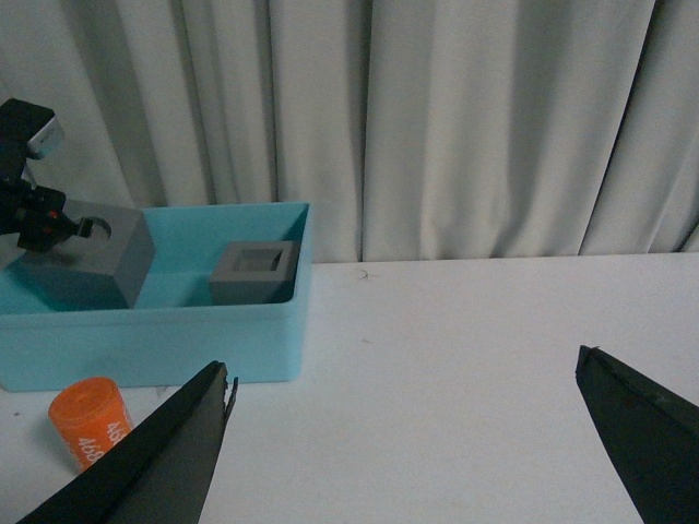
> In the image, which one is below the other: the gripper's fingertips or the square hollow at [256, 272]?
The gripper's fingertips
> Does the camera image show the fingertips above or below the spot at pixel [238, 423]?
Above
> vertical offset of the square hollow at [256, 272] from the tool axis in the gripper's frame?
16.8 cm down
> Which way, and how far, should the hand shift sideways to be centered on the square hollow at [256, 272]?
11.0 cm left
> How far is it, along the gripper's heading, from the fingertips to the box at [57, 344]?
23.6 cm
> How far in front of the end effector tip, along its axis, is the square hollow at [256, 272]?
32.4 cm
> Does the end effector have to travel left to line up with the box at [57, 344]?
Yes
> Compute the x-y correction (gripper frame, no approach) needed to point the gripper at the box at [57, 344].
28.3 cm left and 19.5 cm down
